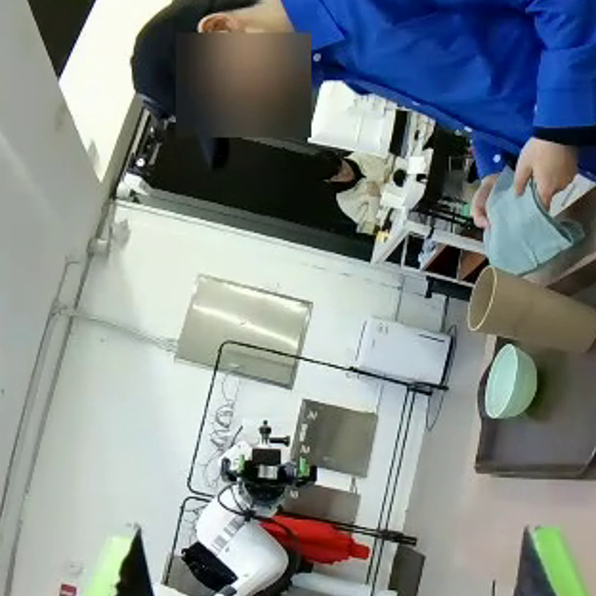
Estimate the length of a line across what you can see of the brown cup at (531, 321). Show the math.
Real span ≈ 7.0 cm
Edge pixels: (527, 342), (540, 288)
Span in pixels = sqrt((540 - 527)^2 + (342 - 288)^2) = 56 px
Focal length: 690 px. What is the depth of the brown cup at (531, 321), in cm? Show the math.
Distance from the camera = focal length * real span / span in pixels = 690 * 7.0 / 56 = 86.2 cm
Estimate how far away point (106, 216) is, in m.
4.264
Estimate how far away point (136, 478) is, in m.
4.116
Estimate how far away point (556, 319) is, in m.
0.837
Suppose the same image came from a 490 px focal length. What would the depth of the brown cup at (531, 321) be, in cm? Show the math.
Distance from the camera = focal length * real span / span in pixels = 490 * 7.0 / 56 = 61.2 cm
